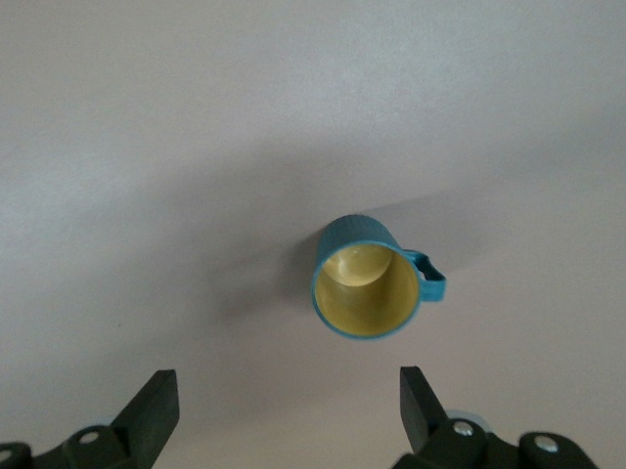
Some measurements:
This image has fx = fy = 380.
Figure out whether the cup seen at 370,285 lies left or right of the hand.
Should be right.

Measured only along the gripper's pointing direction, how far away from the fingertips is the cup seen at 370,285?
Around 8.8 inches to go.

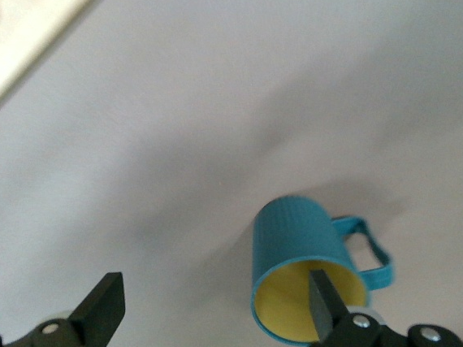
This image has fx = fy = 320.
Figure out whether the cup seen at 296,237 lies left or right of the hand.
Should be right.

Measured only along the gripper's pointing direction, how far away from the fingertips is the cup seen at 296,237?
Around 2.5 inches to go.

